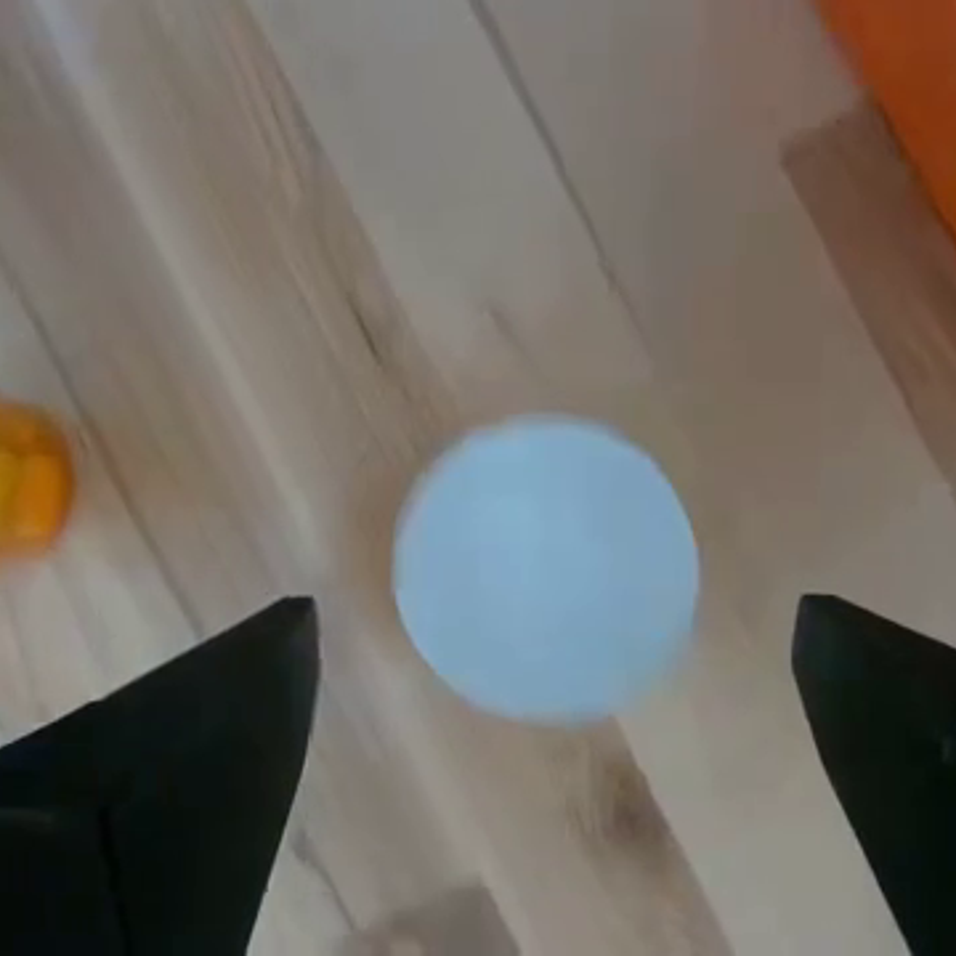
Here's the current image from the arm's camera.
Prompt: How would you describe where the round white cap at <548, 553> is, relative to the fingers, on all three gripper axes (mm)?
Response: Approximately 1 mm to the left, 3 mm up and 19 mm forward.

